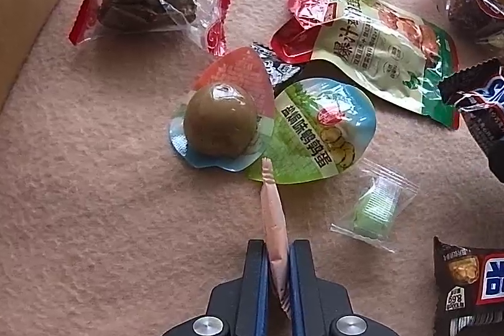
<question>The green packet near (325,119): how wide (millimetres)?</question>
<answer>34 millimetres</answer>
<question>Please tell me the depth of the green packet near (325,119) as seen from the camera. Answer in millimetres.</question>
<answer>133 millimetres</answer>
